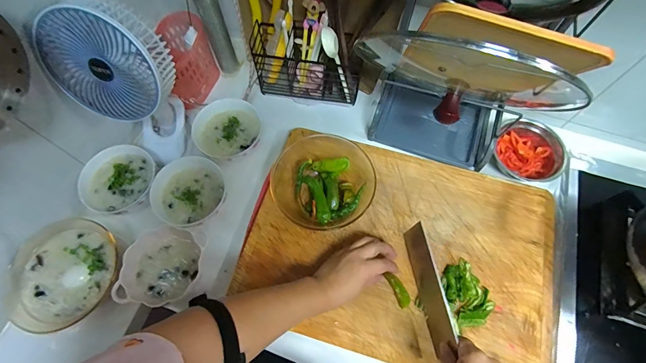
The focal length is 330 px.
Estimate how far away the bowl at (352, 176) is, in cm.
57.0
